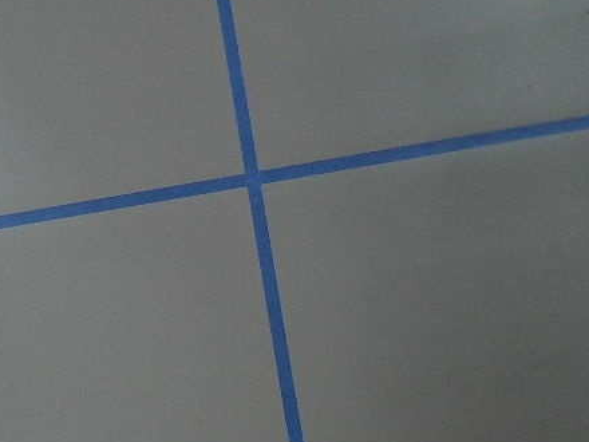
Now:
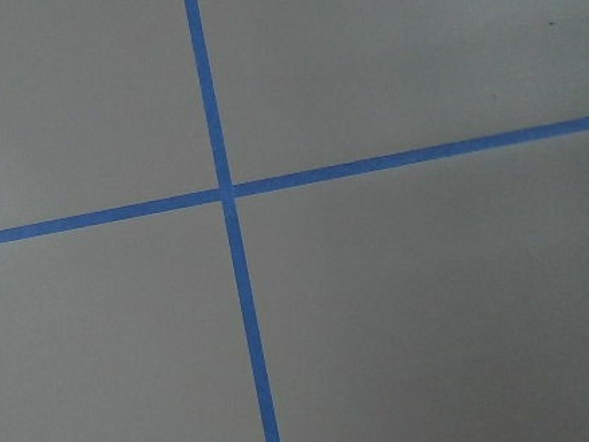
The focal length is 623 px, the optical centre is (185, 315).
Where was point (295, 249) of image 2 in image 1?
[321, 238]
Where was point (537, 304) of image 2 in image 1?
[569, 300]
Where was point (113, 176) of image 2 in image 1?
[136, 159]
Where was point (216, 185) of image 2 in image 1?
[242, 171]
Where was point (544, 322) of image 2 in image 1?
[575, 318]
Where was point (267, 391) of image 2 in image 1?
[290, 382]
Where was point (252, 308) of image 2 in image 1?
[276, 297]
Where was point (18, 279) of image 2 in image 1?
[37, 262]
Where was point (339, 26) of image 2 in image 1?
[372, 10]
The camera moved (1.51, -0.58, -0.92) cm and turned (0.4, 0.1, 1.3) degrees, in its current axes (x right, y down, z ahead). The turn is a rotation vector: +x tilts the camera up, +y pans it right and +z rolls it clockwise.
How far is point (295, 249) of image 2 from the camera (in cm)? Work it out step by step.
In image 1: (321, 238)
Lens distortion: small
Corrected for the turn = (321, 238) rotated by (-0.4, -0.1, -1.3) degrees = (318, 239)
Parallax in x = 318 − 295 = 23 px
Pixels from centre = 318 − 185 = 133 px
Depth = (focal length × move right − pixels from centre × move ahead) ÷ parallax = (623 × 1.51 − 133 × (-0.92)) ÷ 23 = (940.73 − (-122.36)) ÷ 23 = 1063.09 ÷ 23 = 46.2 cm
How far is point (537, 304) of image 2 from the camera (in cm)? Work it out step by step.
In image 1: (569, 300)
Lens distortion: small
Corrected for the turn = (569, 300) rotated by (-0.4, -0.1, -1.3) degrees = (567, 296)
Parallax in x = 567 − 537 = 30 px
Pixels from centre = 567 − 185 = 382 px
Depth = (focal length × move right − pixels from centre × move ahead) ÷ parallax = (623 × 1.51 − 382 × (-0.92)) ÷ 30 = (940.73 − (-351.44)) ÷ 30 = 1292.17 ÷ 30 = 43.1 cm
